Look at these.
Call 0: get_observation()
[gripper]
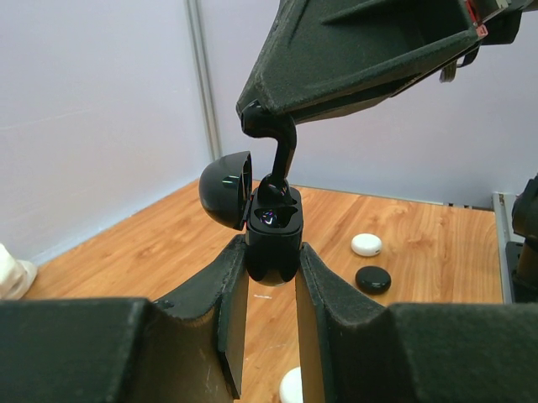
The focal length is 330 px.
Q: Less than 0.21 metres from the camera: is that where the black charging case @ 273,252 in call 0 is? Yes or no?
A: Yes.
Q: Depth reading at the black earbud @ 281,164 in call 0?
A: 0.110 metres.
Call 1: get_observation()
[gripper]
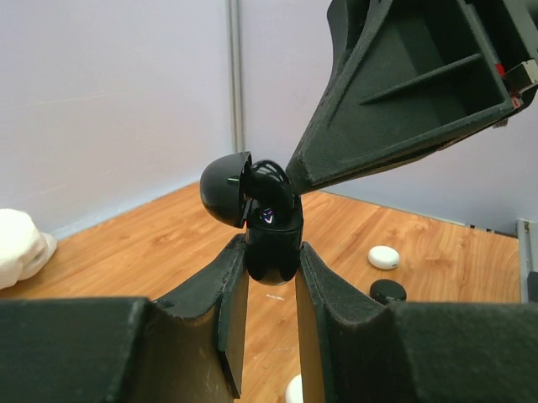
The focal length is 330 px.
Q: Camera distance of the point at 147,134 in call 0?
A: 0.786 metres.
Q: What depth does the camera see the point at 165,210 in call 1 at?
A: 0.713 metres.
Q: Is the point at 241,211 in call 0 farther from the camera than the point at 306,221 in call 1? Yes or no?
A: No.
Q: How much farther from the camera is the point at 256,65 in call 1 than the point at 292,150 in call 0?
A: 0.776 metres.
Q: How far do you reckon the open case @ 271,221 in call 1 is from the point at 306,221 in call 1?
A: 0.565 metres.
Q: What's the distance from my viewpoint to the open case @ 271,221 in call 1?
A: 0.111 metres.
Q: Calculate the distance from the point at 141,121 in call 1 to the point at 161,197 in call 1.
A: 0.177 metres.
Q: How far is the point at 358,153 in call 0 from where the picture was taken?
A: 0.804 metres.
